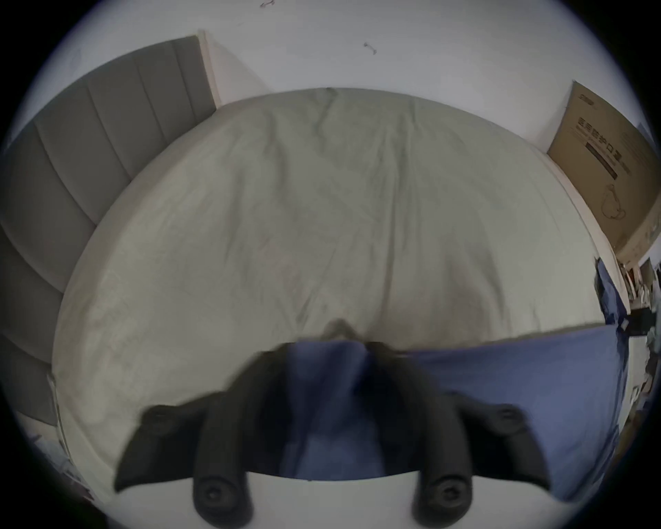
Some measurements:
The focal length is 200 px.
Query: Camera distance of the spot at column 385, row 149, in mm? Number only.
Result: 213
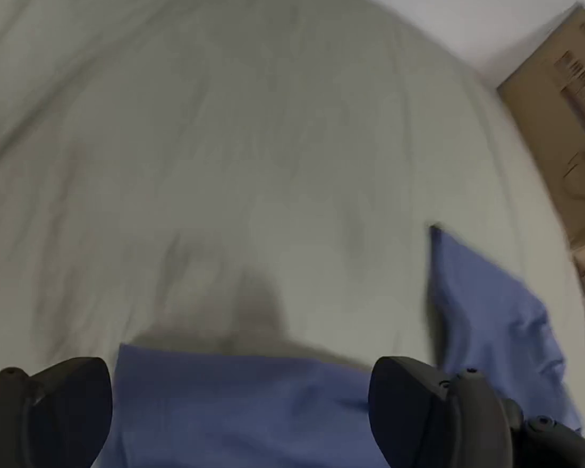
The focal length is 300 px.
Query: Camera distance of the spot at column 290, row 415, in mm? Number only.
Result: 132
